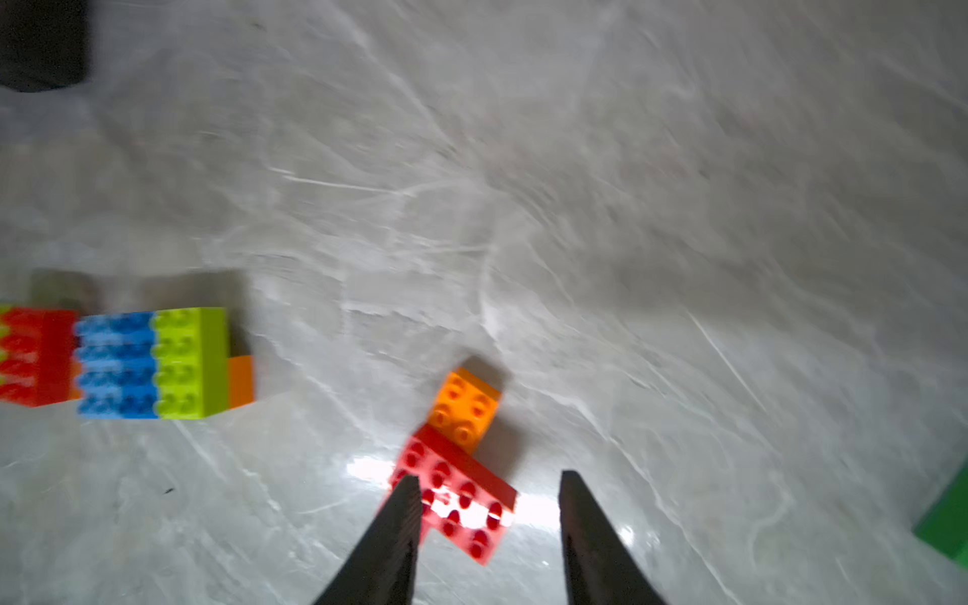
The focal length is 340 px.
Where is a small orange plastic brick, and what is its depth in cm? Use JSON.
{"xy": [469, 400], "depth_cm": 19.1}
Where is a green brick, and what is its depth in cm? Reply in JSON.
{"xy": [189, 351], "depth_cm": 20.6}
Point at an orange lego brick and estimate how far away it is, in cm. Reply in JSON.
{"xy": [240, 364], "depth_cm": 23.4}
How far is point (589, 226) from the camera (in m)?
0.20
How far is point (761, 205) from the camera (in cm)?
17.9
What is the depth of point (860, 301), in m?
0.17
